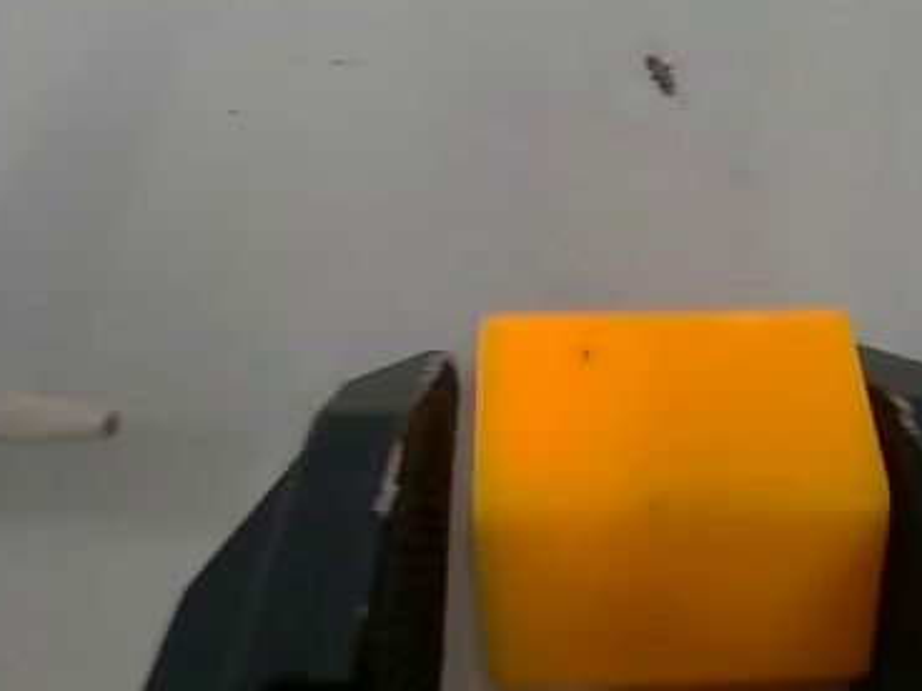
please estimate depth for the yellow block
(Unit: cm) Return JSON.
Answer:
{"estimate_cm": 7}
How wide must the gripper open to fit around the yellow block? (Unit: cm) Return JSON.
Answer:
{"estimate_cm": 3}
